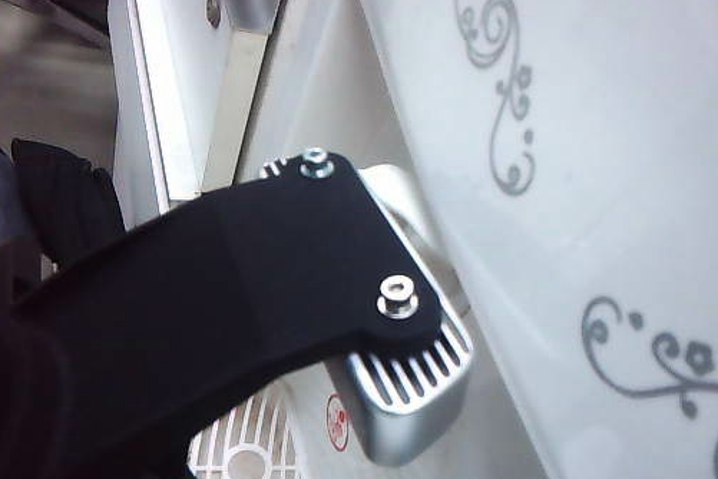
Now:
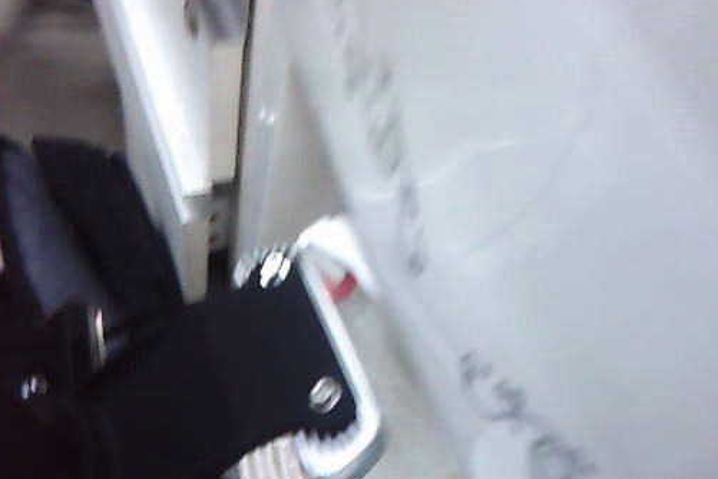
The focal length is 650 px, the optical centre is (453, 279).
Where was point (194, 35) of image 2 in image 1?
[214, 24]
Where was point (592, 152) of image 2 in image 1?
out of view
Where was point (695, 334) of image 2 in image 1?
out of view
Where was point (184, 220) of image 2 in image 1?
hidden
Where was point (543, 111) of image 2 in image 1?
out of view
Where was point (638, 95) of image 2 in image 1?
out of view
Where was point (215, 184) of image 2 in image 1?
[207, 196]
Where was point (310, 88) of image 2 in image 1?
[369, 6]
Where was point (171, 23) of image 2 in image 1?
[189, 19]
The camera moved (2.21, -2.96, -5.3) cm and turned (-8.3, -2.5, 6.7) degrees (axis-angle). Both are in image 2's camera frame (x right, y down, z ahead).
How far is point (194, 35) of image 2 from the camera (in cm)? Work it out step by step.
Same point in image 1: (214, 24)
Lens distortion: small
Without the rotation = (214, 24) rotated by (8.3, 2.5, -6.7) degrees = (196, -56)
Disparity in y = -56 - 35 = -91 px
Pixels from centre = -56 - 279 = -335 px
Depth = (focal length * move down - pixels from centre * move ahead) / disparity = (650 * (-2.96) - (-335) * (-5.3)) / (-91) = (-1924 - 1775.5) / (-91) = -3699.5 / (-91) = 40.7 cm
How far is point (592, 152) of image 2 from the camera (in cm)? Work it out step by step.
Same point in image 1: out of view, so can't triangulate
Depth ~ 10.8 cm
